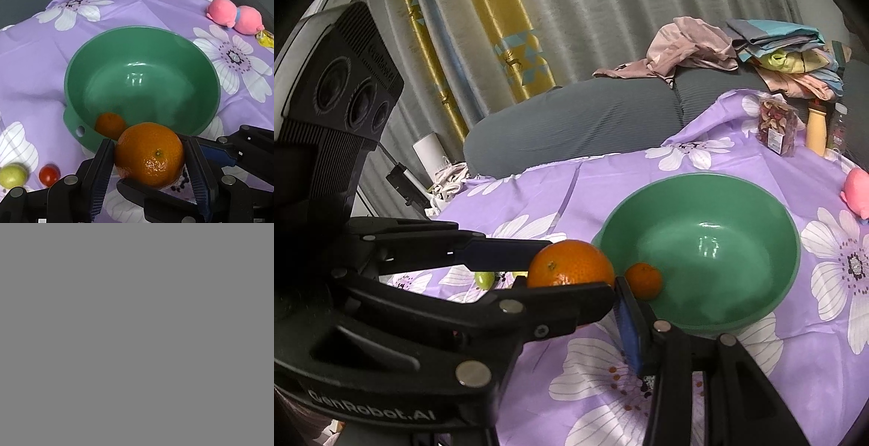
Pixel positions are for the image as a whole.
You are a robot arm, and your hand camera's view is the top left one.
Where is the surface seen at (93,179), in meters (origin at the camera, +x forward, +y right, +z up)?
(0.083, -0.020, -0.031)

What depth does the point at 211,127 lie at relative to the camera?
0.943 feet

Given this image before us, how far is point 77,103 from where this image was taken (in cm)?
25.2

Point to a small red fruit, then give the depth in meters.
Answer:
[49, 174], 0.220 meters

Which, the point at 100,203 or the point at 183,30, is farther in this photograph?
the point at 183,30

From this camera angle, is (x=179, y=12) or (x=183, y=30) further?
(x=179, y=12)

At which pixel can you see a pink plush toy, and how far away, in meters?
[233,19], 0.453 meters

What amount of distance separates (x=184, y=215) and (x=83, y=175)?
5.3 centimetres

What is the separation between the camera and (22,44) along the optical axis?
0.363 meters

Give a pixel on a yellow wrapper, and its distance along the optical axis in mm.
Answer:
[265,38], 489 mm

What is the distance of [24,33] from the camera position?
0.385 metres

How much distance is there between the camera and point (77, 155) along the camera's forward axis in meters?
0.235

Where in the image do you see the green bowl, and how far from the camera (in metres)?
[183,55], 0.297 metres

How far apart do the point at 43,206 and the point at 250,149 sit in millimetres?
128

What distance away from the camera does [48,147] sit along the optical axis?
24.5 centimetres

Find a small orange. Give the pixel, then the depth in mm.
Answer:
(109,125), 246 mm

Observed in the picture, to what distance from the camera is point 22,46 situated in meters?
0.359

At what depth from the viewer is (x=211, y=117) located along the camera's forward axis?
0.209 metres

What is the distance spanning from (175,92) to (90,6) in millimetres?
317

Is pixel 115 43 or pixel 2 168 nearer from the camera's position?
pixel 2 168

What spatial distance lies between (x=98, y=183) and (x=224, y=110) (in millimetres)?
287

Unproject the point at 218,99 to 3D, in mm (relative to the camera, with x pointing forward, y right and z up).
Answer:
(223, 100, 14)
